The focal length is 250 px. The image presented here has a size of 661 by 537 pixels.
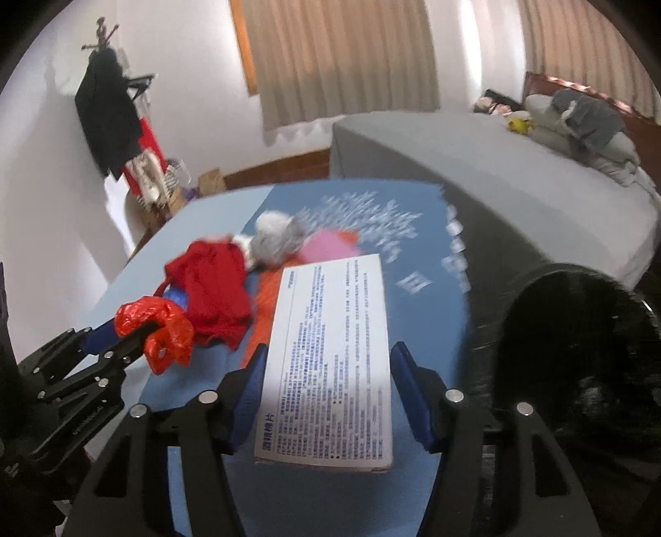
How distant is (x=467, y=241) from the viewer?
1.952 ft

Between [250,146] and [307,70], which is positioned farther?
[250,146]

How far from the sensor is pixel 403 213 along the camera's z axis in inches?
14.12

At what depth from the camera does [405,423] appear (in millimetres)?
156

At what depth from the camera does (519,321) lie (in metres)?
0.203

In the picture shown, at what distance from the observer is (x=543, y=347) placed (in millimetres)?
219

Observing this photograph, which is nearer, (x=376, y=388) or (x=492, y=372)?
(x=376, y=388)

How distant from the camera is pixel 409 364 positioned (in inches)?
3.71

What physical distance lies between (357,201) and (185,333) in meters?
0.336

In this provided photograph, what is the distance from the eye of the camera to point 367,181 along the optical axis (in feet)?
1.495

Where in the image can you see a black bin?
(578, 351)

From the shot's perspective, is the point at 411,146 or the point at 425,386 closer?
the point at 425,386

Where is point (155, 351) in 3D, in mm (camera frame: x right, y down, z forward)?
(-112, 44, 129)

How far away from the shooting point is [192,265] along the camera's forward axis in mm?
232

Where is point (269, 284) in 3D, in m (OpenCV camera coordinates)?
(-0.067, 0.003, 0.270)

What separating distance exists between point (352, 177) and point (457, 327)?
4.749 ft

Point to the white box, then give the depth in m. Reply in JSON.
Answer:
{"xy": [334, 355], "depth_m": 0.102}

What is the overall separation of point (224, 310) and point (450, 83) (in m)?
2.878

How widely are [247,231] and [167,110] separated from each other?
206.7 centimetres
